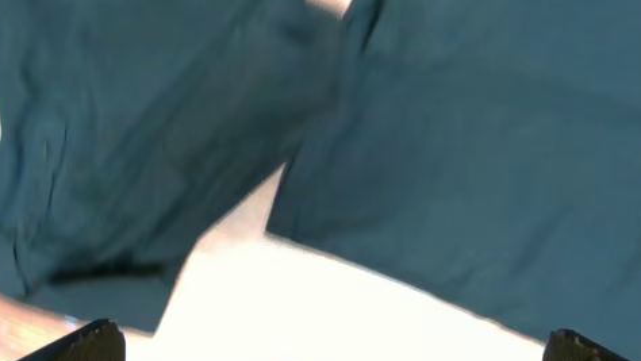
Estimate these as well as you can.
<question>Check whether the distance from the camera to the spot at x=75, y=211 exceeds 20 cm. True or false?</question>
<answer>True.</answer>
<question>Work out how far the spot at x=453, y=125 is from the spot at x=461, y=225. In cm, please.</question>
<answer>Roughly 8.5 cm.</answer>
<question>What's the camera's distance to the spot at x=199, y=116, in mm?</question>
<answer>Roughly 351 mm.</answer>
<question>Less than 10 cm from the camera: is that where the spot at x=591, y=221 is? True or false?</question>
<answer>False.</answer>
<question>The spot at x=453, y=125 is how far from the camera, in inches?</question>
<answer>Roughly 14.1 in.</answer>
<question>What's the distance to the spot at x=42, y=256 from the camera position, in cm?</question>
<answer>Roughly 36.9 cm.</answer>
